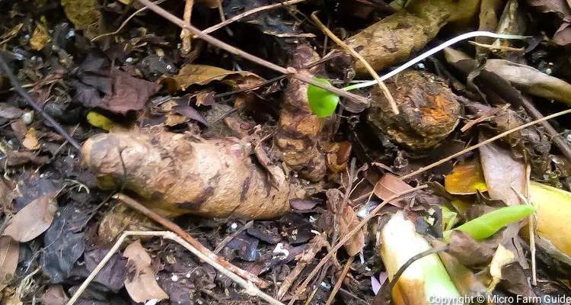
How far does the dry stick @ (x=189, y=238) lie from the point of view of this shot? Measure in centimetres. 28.9 centimetres
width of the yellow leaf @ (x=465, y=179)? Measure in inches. 0.6 inches
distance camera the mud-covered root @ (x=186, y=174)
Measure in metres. 0.284 metres
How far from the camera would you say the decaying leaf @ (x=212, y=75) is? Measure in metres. 0.315 metres
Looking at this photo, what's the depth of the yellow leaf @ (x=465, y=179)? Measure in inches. 12.8 inches
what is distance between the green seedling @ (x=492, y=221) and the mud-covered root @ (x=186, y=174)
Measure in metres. 0.129 metres
